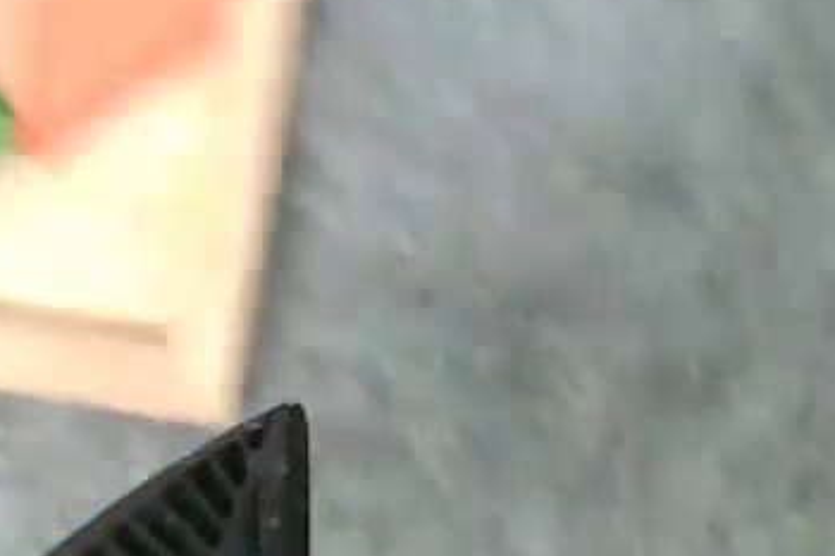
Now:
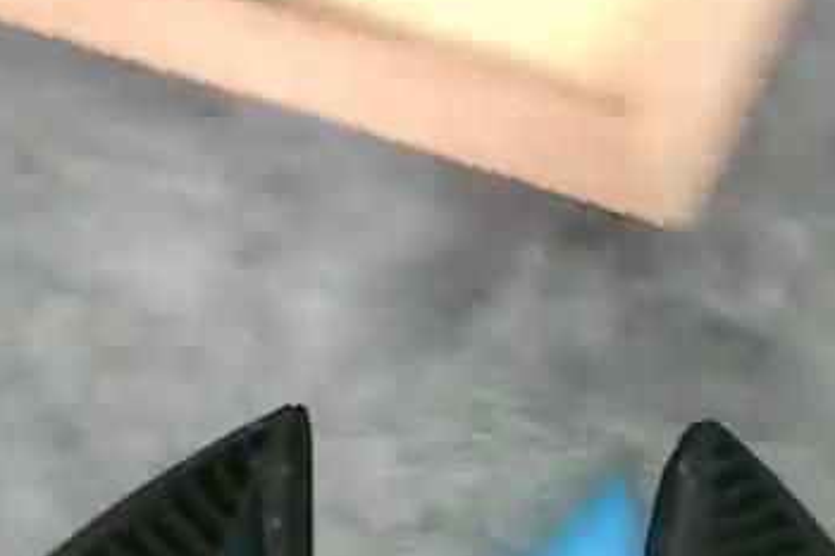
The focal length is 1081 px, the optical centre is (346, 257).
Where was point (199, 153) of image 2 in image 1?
out of view
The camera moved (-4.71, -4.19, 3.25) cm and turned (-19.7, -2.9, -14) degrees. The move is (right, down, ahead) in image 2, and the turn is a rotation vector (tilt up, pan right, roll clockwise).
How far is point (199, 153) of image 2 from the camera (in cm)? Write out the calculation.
Same point in image 1: out of view, so can't triangulate
Depth by eye ≈ 14.3 cm
